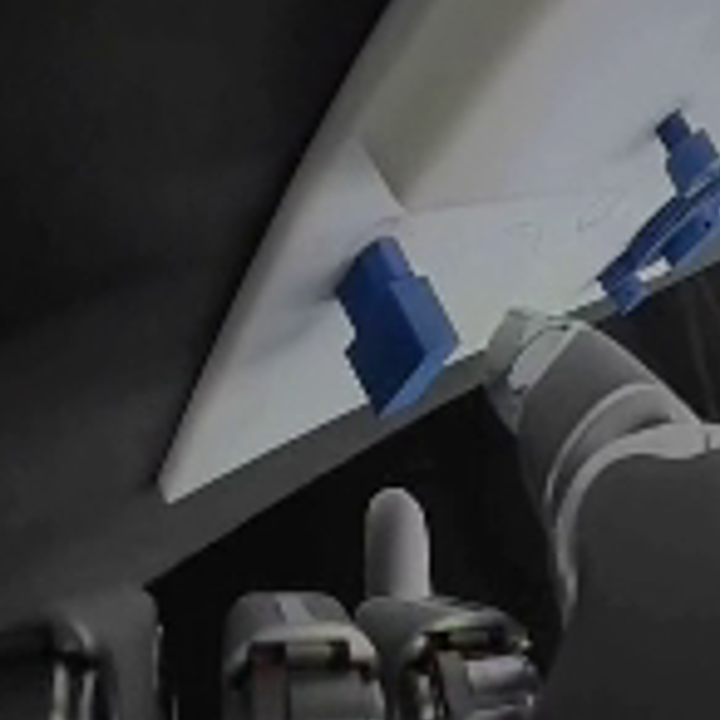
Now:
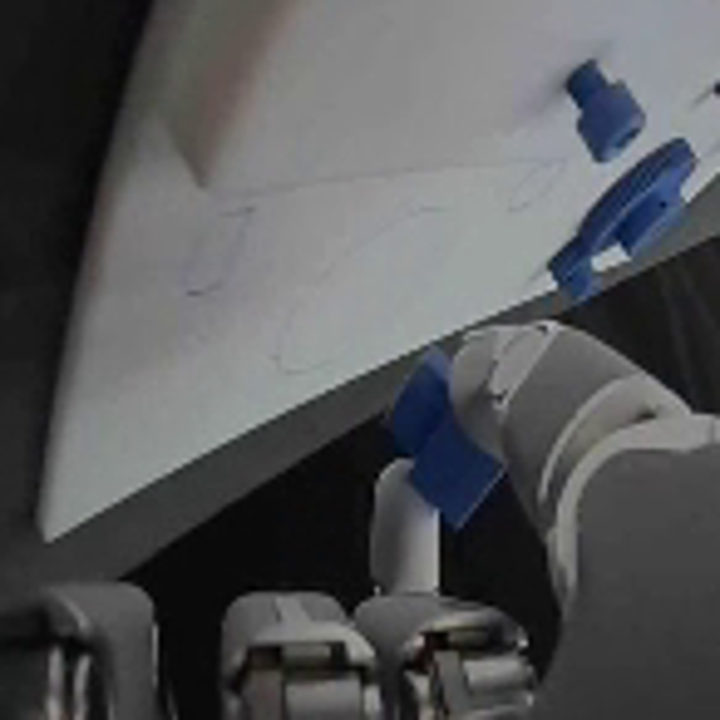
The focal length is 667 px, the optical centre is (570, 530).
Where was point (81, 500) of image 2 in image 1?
[204, 465]
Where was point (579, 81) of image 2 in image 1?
[668, 128]
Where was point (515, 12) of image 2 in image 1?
[635, 77]
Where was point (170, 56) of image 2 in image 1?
[374, 92]
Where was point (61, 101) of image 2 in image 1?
[274, 116]
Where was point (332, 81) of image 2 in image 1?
[508, 127]
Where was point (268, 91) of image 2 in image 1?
[466, 132]
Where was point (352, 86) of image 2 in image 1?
[518, 131]
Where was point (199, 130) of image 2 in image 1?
[402, 153]
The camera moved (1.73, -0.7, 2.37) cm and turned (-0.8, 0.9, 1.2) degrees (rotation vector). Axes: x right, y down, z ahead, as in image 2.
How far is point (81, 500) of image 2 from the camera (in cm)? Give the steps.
Match in image 1: (204, 465)
Lens distortion: too large to triangulate
Depth ≈ 13.9 cm
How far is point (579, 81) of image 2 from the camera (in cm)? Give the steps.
Match in image 1: (668, 128)
Lens distortion: too large to triangulate
Depth ≈ 12.1 cm
